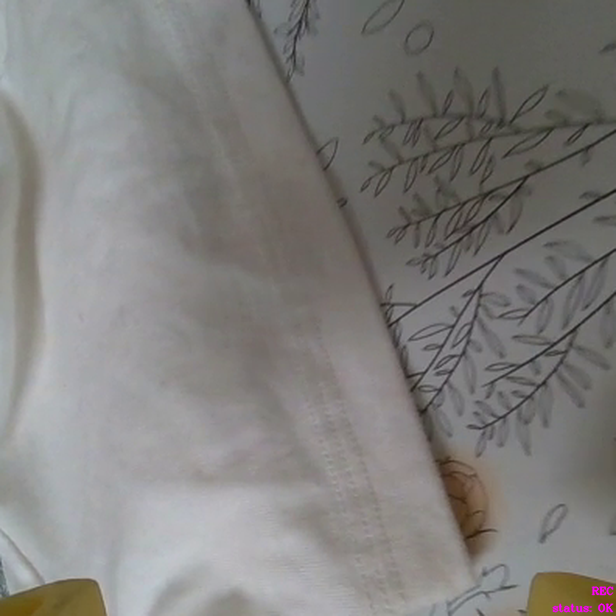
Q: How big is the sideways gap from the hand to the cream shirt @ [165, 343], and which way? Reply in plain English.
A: The horizontal offset in the image from the tool tip to the cream shirt @ [165, 343] is 0.037 m to the left.
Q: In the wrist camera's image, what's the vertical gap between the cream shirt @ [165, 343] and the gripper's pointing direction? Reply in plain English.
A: The TCP, moving up or down in the tool frame to center on the cream shirt @ [165, 343], needs to go 0.013 m up.
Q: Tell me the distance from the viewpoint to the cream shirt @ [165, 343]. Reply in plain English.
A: The cream shirt @ [165, 343] is at a depth of 0.154 m.
